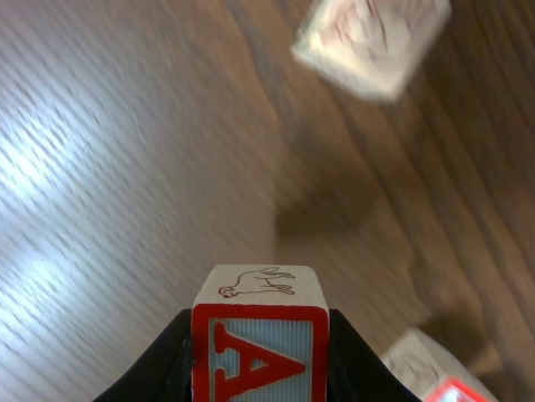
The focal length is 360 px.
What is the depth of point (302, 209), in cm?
14.2
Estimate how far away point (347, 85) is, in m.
0.13
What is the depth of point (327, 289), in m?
0.15
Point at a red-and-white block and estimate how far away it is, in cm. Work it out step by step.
Pixel: (261, 314)
Endpoints: (192, 333), (328, 333)
Span in pixels = 328 - 192 = 136 px
Real span ≈ 2.9 cm
Depth = focal length · real span / span in pixels = 360 · 2.9 / 136 = 7.7 cm
